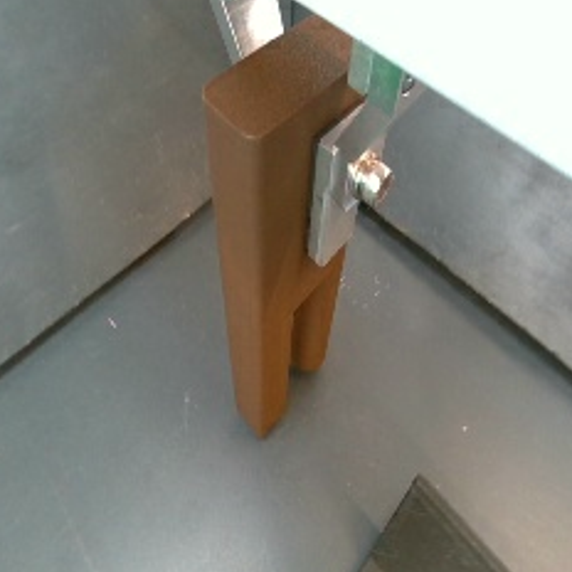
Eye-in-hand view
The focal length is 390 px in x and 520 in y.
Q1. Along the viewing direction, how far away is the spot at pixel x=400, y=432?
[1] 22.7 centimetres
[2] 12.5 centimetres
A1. [1] 22.7 centimetres

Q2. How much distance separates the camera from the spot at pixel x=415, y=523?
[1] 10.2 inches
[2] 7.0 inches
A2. [2] 7.0 inches

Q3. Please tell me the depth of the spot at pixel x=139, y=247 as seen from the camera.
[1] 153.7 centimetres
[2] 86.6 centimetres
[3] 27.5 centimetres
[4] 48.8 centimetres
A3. [3] 27.5 centimetres

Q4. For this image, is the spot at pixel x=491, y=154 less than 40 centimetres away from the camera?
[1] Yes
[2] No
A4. [1] Yes

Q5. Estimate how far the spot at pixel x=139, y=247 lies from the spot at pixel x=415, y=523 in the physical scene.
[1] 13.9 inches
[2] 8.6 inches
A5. [2] 8.6 inches

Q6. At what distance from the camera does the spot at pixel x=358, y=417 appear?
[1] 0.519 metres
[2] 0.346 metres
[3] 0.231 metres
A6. [3] 0.231 metres

